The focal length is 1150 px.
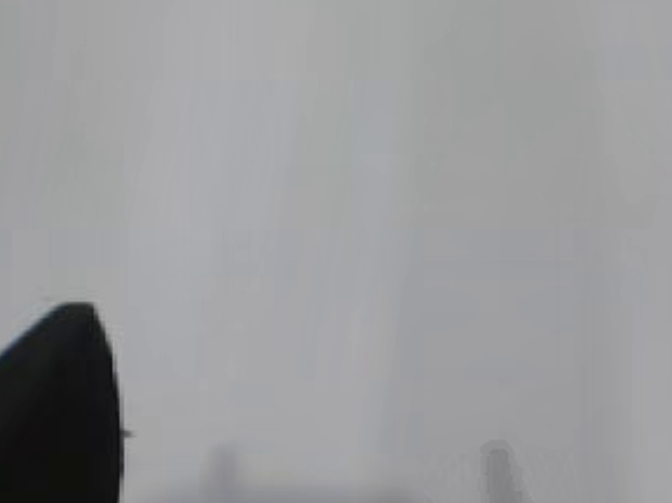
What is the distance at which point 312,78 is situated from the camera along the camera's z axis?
34.9 cm

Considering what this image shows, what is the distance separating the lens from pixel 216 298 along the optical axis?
1.020 ft

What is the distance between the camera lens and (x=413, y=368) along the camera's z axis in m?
0.30

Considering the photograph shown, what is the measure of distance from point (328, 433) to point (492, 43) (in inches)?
5.37

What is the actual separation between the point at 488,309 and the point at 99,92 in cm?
13.6

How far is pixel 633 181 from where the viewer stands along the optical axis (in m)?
0.32

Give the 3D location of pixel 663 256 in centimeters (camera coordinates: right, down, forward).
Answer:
(9.0, 0.1, 31.0)

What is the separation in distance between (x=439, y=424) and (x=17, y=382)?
7.74 inches

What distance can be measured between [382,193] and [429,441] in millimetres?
75

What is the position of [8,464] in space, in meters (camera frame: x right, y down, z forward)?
(-0.025, 0.016, 0.095)

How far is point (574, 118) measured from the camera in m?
0.34

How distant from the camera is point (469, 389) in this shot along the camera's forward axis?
0.29 metres

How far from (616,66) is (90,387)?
267 mm

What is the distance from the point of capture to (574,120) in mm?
336

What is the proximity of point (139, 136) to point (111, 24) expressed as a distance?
0.05 m

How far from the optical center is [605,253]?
0.31m

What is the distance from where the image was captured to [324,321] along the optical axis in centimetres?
30.6

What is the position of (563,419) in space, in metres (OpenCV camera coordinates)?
(0.057, 0.042, 0.288)
